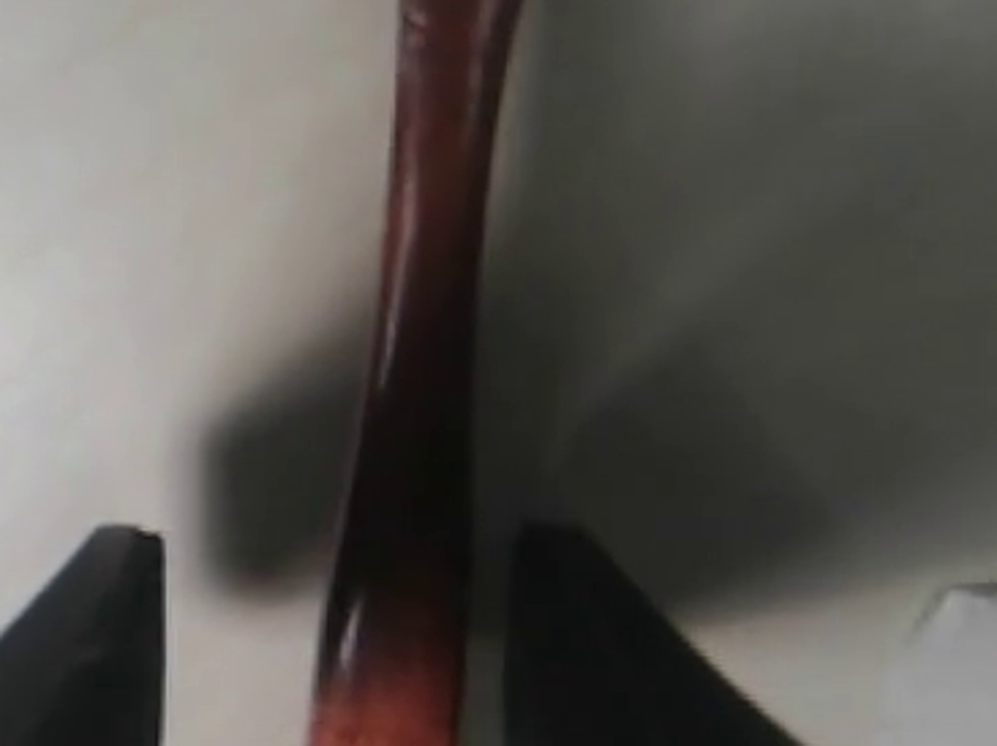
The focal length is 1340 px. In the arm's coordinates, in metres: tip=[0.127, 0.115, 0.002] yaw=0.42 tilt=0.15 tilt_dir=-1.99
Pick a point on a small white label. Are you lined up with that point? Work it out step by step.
Small white label: pixel (995, 695)
Spot straight below the gripper: (342, 622)
Error right in the image ≈ 0.062 m
Error up in the image ≈ -0.010 m
Image right, in the arm's axes = (cos(yaw), sin(yaw)) = (cos(0.42), sin(0.42)) = (0.913, 0.408)
Image up, in the arm's axes = (-sin(yaw), cos(yaw)) = (-0.408, 0.913)
Move = error right × image right + error up × image up = 0.062 × (0.913, 0.408) + (-0.010) × (-0.408, 0.913) = (0.061, 0.016) m
Goal = tip + move = (0.127, 0.115) + (0.061, 0.016) = (0.188, 0.131) m
Distance to move = √(0.061² + 0.016²) = 0.063 m
Lined up (within 0.02 m)? 0.063 ≥ 0.02, so no
